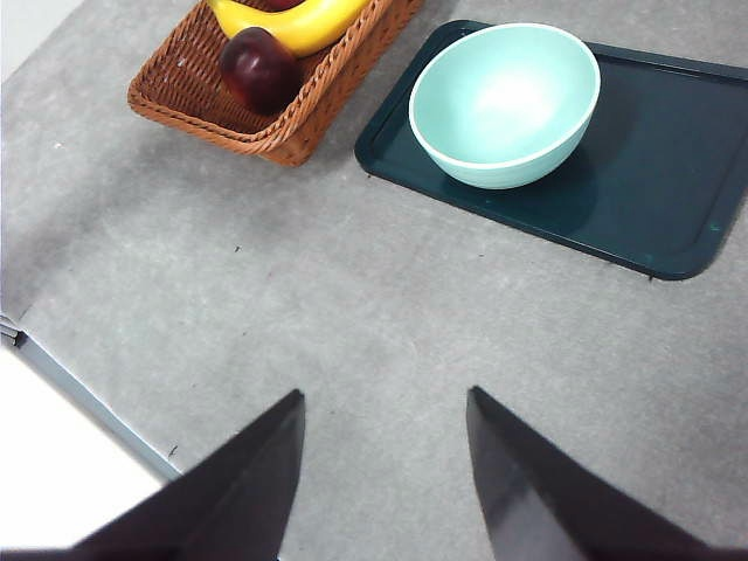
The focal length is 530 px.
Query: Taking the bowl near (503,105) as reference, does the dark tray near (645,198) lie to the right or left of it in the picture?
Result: right
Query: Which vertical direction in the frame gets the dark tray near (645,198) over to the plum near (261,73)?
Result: up
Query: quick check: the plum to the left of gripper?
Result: yes
